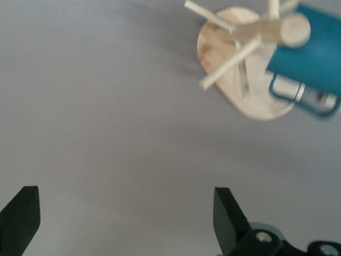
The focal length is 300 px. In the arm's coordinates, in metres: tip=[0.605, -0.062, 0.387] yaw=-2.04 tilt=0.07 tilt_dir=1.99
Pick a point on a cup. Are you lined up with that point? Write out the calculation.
Cup: pixel (333, 56)
Where the gripper would land: (149, 96)
Offset right in the image: about 0.182 m
Offset up in the image: about 0.077 m
Image right, in the arm's axes = (cos(yaw), sin(yaw)) = (cos(-2.04), sin(-2.04)) = (-0.452, -0.892)
Image up, in the arm's axes = (-sin(yaw), cos(yaw)) = (0.892, -0.452)
Move = offset right * image right + offset up * image up = 0.182 * (-0.452, -0.892) + 0.077 * (0.892, -0.452) = (-0.014, -0.197) m
New position = tip + move = (0.605, -0.062) + (-0.014, -0.197) = (0.591, -0.259) m
Length of the move = sqrt((-0.014)^2 + (-0.197)^2) = 0.197 m
Lined up (within 0.02 m)? 0.197 >= 0.02, so no
